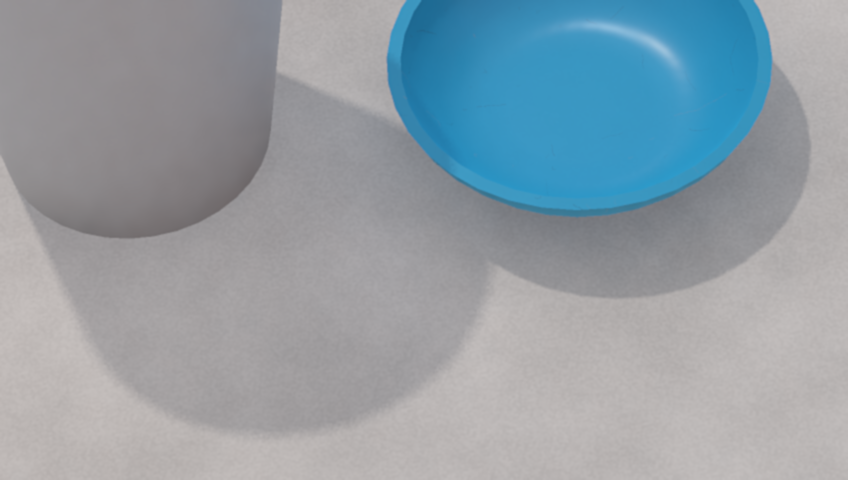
i need the depth for the bowl seen at (x=579, y=95)
Tell me briefly.
Looks like 75.0 cm.
Say the depth of the point at (x=698, y=178). Answer in a sentence.
It's about 71.5 cm away.
In this picture, how far from the camera is the point at (x=127, y=48)? Tell me briefly.
About 67.4 cm.
